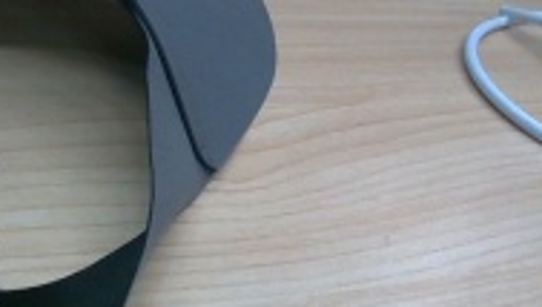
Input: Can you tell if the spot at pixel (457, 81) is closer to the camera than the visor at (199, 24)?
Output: No
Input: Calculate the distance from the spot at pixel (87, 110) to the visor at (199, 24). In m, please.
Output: The estimated distance from the visor at (199, 24) to the spot at pixel (87, 110) is 0.053 meters.
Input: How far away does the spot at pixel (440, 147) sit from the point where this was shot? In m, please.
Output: The estimated depth of the spot at pixel (440, 147) from the camera is 0.235 meters.
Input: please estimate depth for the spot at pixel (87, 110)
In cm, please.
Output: The range from the camera to the spot at pixel (87, 110) is 22.3 centimeters.
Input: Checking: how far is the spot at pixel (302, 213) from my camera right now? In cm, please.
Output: The range from the camera to the spot at pixel (302, 213) is 19.8 centimeters.
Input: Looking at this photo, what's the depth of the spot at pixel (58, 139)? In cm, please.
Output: Along the camera's viewing axis, the spot at pixel (58, 139) is 20.8 centimeters out.
